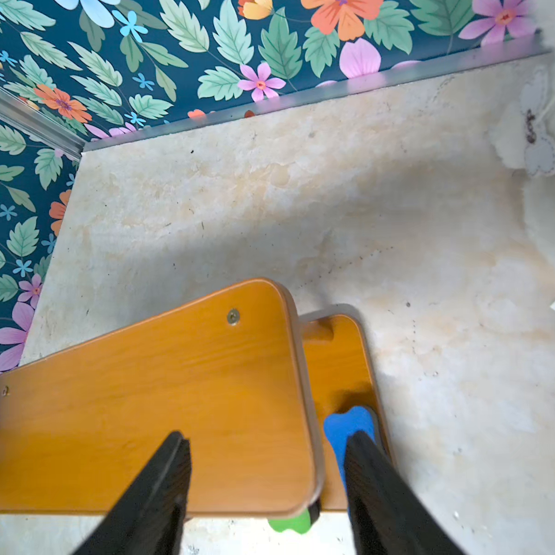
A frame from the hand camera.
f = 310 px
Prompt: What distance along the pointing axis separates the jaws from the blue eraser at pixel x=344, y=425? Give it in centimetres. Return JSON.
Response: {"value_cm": 9.3}

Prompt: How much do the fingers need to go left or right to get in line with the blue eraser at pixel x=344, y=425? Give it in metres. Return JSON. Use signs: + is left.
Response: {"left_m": -0.062}

